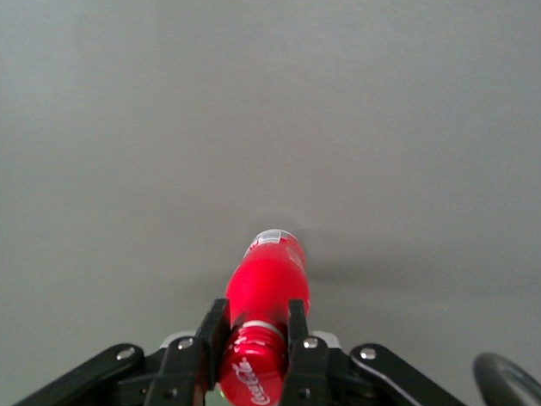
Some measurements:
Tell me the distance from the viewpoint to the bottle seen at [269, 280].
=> 17.4 cm
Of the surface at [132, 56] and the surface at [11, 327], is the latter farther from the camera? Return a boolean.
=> true
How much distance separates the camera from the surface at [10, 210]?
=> 36.0 cm
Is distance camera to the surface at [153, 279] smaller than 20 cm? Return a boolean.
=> false
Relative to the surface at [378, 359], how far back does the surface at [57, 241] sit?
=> 26.3 cm
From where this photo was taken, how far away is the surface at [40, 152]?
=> 34.4 cm
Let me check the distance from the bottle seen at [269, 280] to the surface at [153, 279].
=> 22.1 cm
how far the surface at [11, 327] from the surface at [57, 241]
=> 12.8 cm
